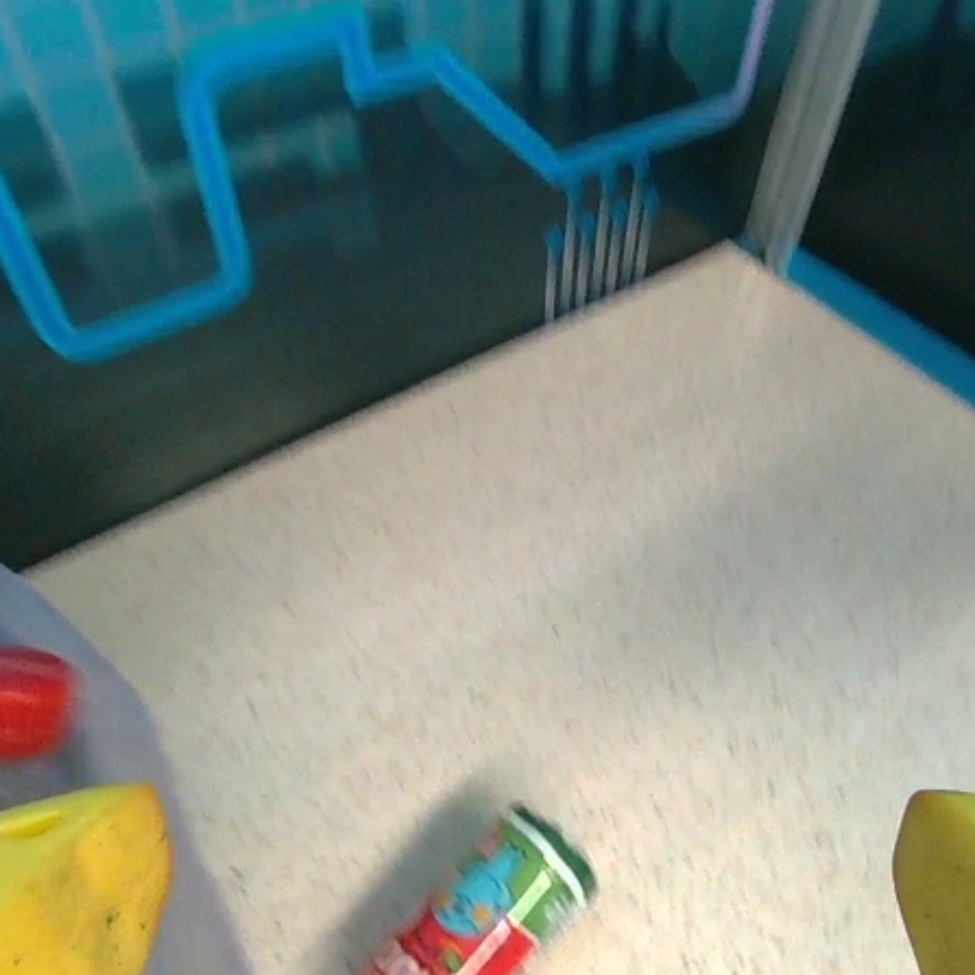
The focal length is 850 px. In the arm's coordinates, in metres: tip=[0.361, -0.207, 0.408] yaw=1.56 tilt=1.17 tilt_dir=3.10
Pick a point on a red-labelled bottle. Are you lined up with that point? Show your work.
Red-labelled bottle: at (470, 943)
Where the gripper would land if lowered straight down: below the image
Error right in the image: about -0.008 m
Error up in the image: about 0.068 m
Image right, in the arm's axes = (cos(yaw), sin(yaw)) = (cos(1.56), sin(1.56)) = (0.011, 1.000)
Image up, in the arm's axes = (-sin(yaw), cos(yaw)) = (-1.000, 0.011)
Move = error right * image right + error up * image up = -0.008 * (0.011, 1.000) + 0.068 * (-1.000, 0.011) = (-0.068, -0.007) m
Target = tip + move = (0.361, -0.207) + (-0.068, -0.007) = (0.293, -0.214) m
Length of the move = sqrt((-0.068)^2 + (-0.007)^2) = 0.068 m
Lined up (within 0.02 m)? 0.068 >= 0.02, so no
